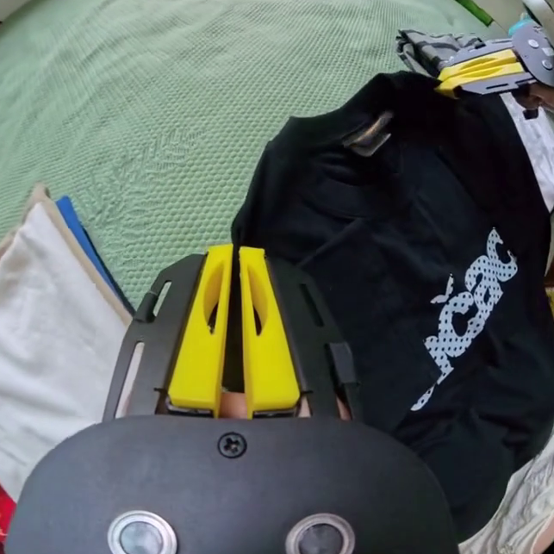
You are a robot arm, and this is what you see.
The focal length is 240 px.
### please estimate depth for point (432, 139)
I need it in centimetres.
29.4 cm.

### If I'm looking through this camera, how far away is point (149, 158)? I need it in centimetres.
23.2 cm.

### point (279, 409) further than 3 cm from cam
Yes.

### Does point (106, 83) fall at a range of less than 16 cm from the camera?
No.

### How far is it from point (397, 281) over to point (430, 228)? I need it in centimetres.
9.1 cm.

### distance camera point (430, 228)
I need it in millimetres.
287 mm.

